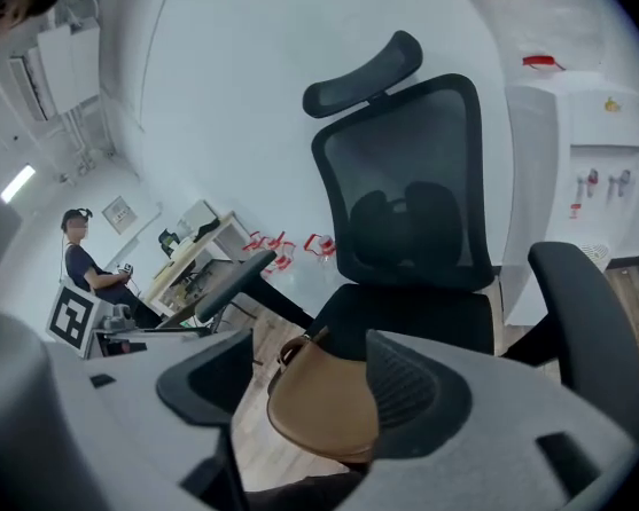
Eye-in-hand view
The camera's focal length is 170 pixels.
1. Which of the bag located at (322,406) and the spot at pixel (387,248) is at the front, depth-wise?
the bag located at (322,406)
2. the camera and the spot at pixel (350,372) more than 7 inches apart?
yep
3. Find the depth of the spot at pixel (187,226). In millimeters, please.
1418 millimeters
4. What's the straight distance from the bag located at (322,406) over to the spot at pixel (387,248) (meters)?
0.435 meters
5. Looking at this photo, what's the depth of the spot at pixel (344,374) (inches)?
13.4 inches
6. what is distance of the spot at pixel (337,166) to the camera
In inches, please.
21.6 inches
